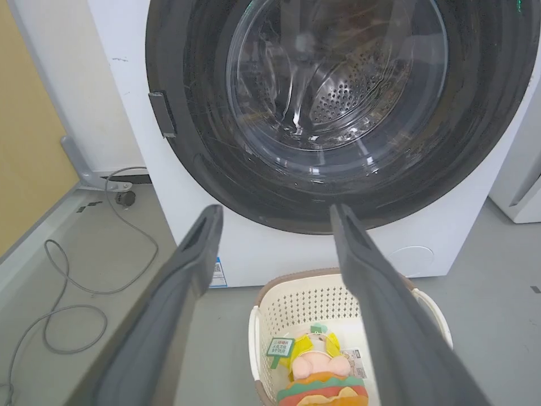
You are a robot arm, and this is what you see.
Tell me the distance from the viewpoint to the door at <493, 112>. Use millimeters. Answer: Depth: 343 mm.
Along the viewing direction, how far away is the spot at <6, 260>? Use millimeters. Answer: About 772 mm.
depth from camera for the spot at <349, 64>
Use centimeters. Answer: Looks like 39.3 cm.
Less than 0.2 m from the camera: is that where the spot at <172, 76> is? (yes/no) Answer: no
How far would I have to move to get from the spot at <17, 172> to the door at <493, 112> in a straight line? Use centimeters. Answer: About 112.5 cm apart.
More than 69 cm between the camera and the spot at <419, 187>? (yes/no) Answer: no
